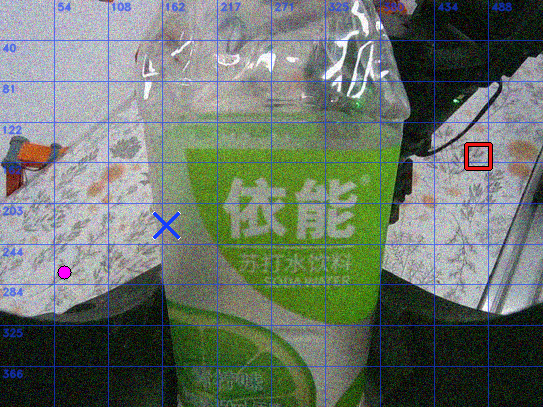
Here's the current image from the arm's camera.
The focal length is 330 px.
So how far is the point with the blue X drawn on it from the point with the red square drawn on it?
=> approximately 54.9 cm
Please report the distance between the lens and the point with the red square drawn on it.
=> approximately 49.5 cm
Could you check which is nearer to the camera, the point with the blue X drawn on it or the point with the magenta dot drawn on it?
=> the point with the blue X drawn on it
